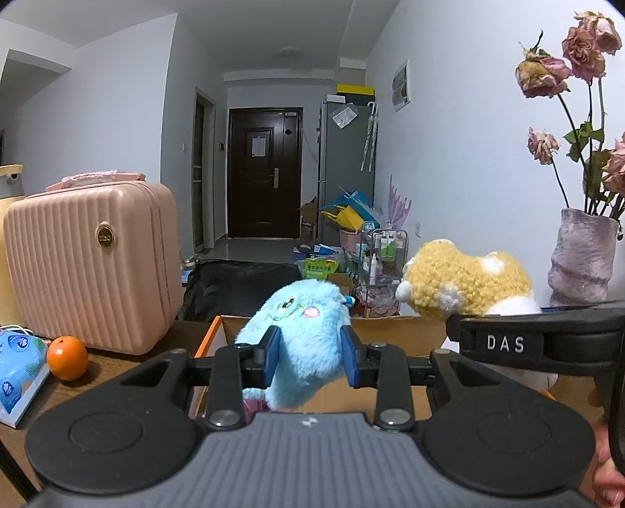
- What's the distance from my viewpoint to the yellow plush at x=465, y=281? Give it in cm. Answer in a sentence.
- The camera is 17.5 cm from the yellow plush at x=465, y=281.
- Which one's further back, the surface at x=500, y=209 or the open cardboard box at x=395, y=336? Answer in a sentence.
- It would be the surface at x=500, y=209.
- As seen in the photo, which lies farther from the camera: the fluffy light-blue plush toy at x=305, y=332 or the surface at x=167, y=80? Answer in a sentence.
- My answer is the surface at x=167, y=80.
- The pink ribbed case at x=90, y=270 is how far from the camera? Give it in cm. Tell me briefly.
- Close to 29.5 cm.
- Checking: how far is the surface at x=131, y=316 from my camera right now? Give it in cm. Answer in a sentence.
- It's roughly 31.6 cm from the lens.
